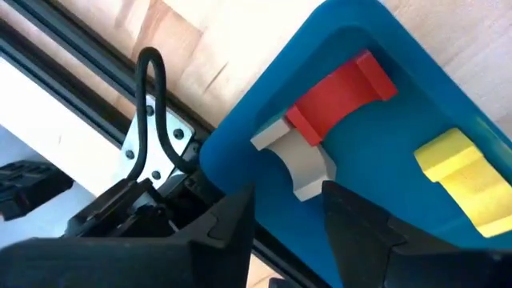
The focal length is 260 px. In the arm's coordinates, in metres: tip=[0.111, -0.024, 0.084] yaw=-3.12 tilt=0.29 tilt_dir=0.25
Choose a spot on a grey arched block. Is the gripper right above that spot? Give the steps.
Grey arched block: pixel (300, 163)
Spot straight below the gripper: (303, 135)
Gap right in the image ≈ 0.000 m
Gap up in the image ≈ -0.022 m
Image right, in the arm's axes = (cos(yaw), sin(yaw)) = (cos(-3.12), sin(-3.12)) = (-1.000, -0.022)
Image up, in the arm's axes = (-sin(yaw), cos(yaw)) = (0.022, -1.000)
Move = gap right × image right + gap up × image up = 0.000 × (-1.000, -0.022) + (-0.022) × (0.022, -1.000) = (0.000, 0.022) m
Target = tip + move = (0.111, -0.024) + (0.000, 0.022) = (0.111, -0.002) m
Distance to move = √(0.000² + 0.022²) = 0.022 m
Lined up (within 0.02 m)? 0.022 ≥ 0.02, so no
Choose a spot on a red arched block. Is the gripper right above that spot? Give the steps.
Red arched block: pixel (340, 91)
Spot straight below the gripper: (303, 135)
Gap right in the image ≈ 0.021 m
Gap up in the image ≈ 0.030 m
Image right, in the arm's axes = (cos(yaw), sin(yaw)) = (cos(-3.12), sin(-3.12)) = (-1.000, -0.022)
Image up, in the arm's axes = (-sin(yaw), cos(yaw)) = (0.022, -1.000)
Move = gap right × image right + gap up × image up = 0.021 × (-1.000, -0.022) + 0.030 × (0.022, -1.000) = (-0.020, -0.030) m
Target = tip + move = (0.111, -0.024) + (-0.020, -0.030) = (0.091, -0.054) m
Distance to move = √((-0.020)² + (-0.030)²) = 0.036 m
Lined up (within 0.02 m)? 0.036 ≥ 0.02, so no
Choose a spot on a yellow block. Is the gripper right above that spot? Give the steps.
Yellow block: pixel (459, 173)
Spot straight below the gripper: (303, 135)
Gap right in the image ≈ 0.096 m
Gap up in the image ≈ -0.017 m
Image right, in the arm's axes = (cos(yaw), sin(yaw)) = (cos(-3.12), sin(-3.12)) = (-1.000, -0.022)
Image up, in the arm's axes = (-sin(yaw), cos(yaw)) = (0.022, -1.000)
Move = gap right × image right + gap up × image up = 0.096 × (-1.000, -0.022) + (-0.017) × (0.022, -1.000) = (-0.096, 0.015) m
Target = tip + move = (0.111, -0.024) + (-0.096, 0.015) = (0.015, -0.009) m
Distance to move = √((-0.096)² + 0.015²) = 0.097 m
Lined up (within 0.02 m)? 0.097 ≥ 0.02, so no
